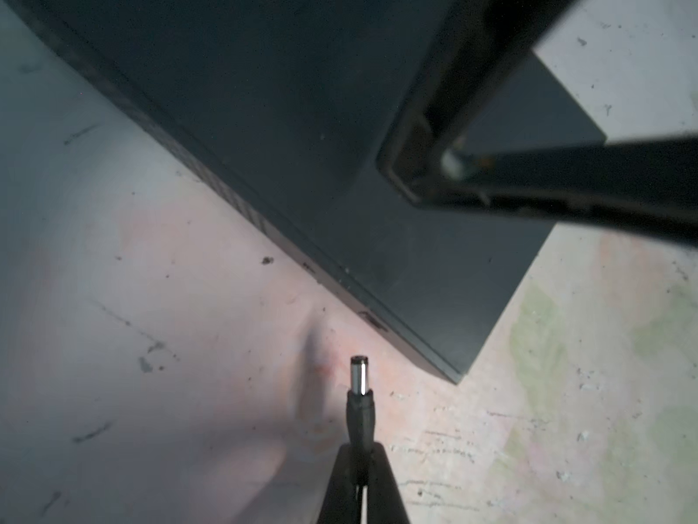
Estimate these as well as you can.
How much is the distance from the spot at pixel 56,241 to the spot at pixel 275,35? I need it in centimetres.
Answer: 8.8
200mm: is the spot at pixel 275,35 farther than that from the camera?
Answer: no
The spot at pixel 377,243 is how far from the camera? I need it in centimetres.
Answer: 9.0
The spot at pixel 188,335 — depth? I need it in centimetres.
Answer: 9.6
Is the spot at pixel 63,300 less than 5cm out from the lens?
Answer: no
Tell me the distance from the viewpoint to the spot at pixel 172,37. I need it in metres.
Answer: 0.088
